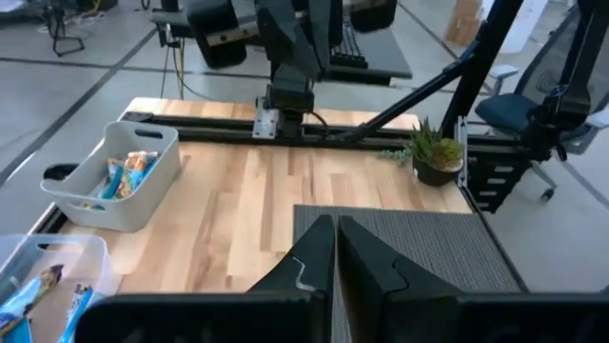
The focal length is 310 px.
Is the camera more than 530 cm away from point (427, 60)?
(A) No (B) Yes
(A) No
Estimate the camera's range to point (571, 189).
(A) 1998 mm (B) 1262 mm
(A) 1998 mm
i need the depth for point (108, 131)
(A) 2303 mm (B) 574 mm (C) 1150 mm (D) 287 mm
(B) 574 mm
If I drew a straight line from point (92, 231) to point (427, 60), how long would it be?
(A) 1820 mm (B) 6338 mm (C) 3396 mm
(C) 3396 mm
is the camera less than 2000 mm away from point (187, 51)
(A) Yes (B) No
(B) No
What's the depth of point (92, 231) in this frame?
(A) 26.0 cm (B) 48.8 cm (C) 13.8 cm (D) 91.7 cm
(B) 48.8 cm
